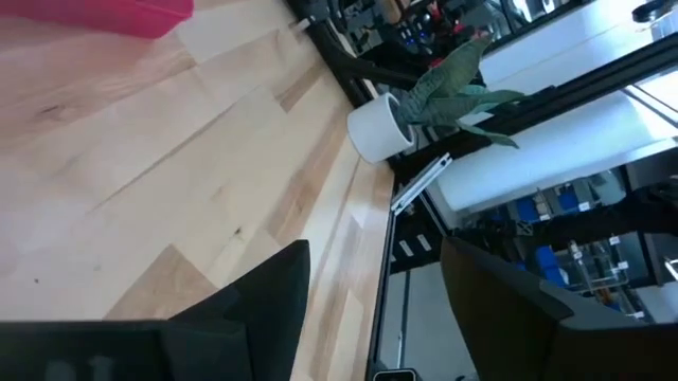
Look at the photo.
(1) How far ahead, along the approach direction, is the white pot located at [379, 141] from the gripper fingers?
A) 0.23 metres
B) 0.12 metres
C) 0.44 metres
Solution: C
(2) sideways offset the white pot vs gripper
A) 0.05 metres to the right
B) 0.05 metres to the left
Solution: A
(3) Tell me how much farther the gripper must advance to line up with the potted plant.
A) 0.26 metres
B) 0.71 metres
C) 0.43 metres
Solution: C
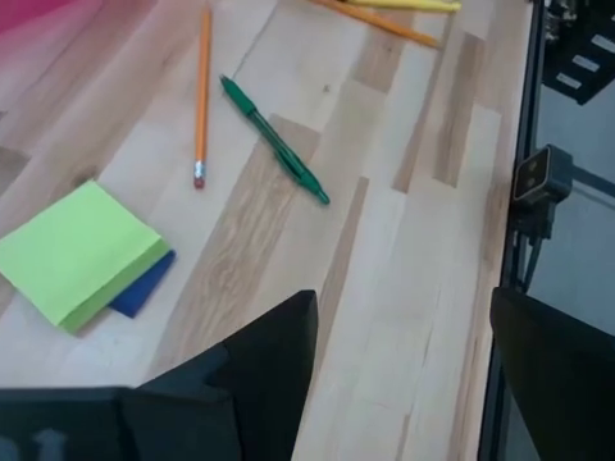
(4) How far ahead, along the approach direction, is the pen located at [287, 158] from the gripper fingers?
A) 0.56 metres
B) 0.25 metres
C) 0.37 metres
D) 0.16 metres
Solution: B
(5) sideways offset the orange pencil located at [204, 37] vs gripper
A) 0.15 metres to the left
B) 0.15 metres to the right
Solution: A
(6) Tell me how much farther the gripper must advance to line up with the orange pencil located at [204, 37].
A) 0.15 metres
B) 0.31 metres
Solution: B
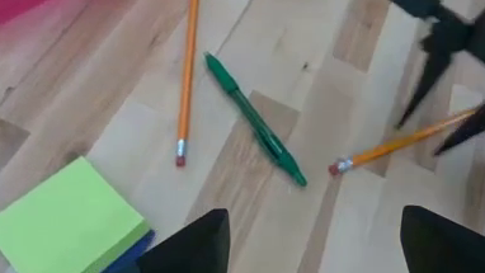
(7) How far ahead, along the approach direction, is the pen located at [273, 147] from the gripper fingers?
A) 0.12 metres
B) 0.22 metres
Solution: B
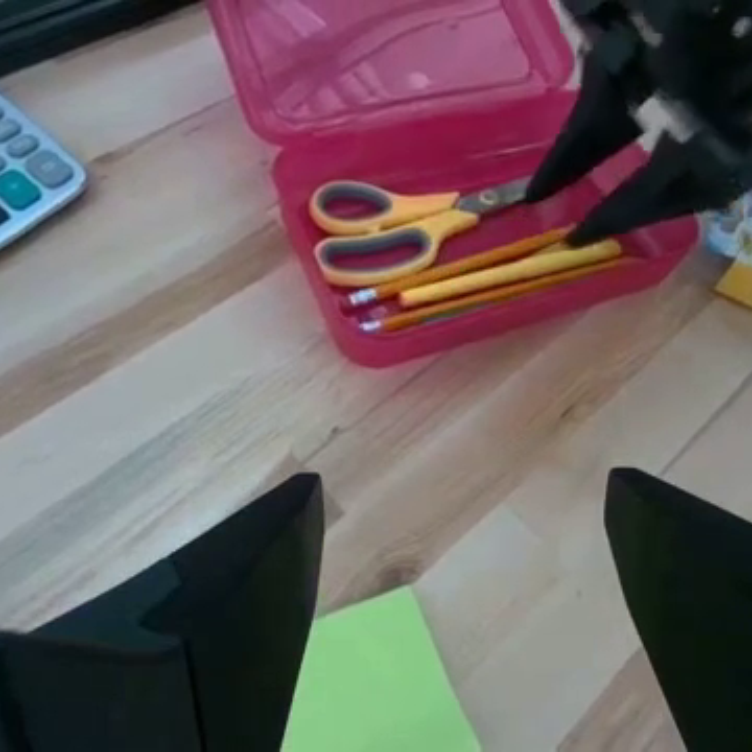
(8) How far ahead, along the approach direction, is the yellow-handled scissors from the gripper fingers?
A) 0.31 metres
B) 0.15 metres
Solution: A
